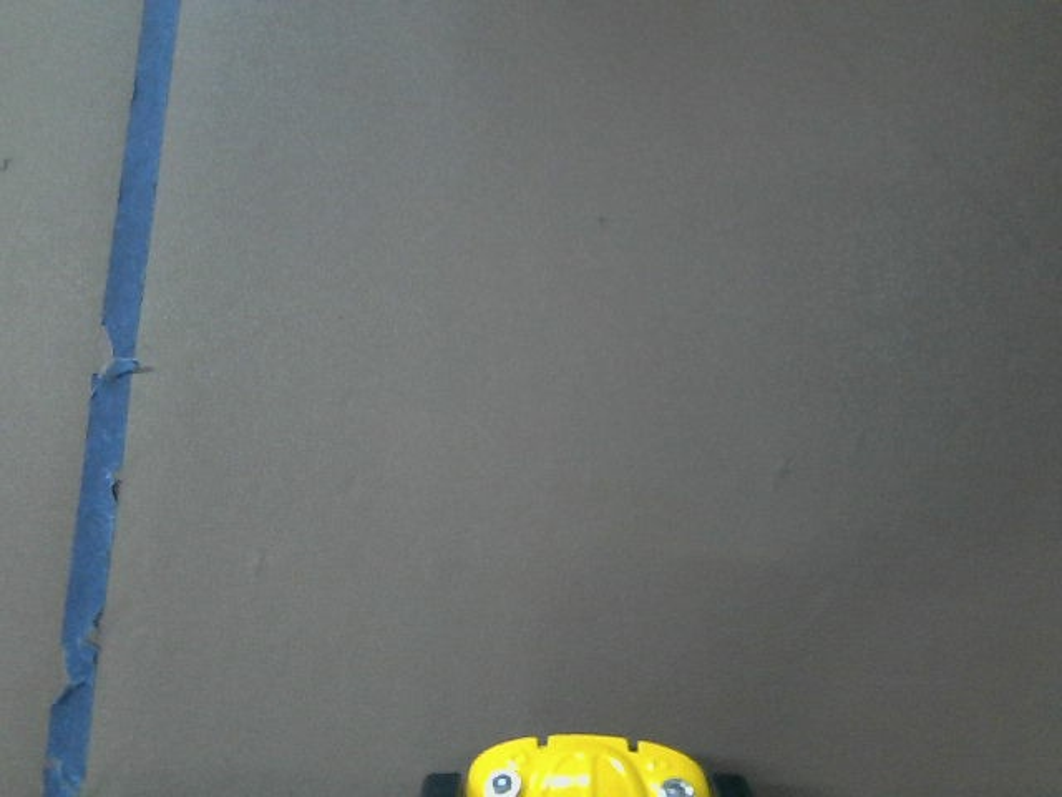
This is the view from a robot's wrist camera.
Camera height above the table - 0.19 m
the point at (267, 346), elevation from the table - 0.00 m
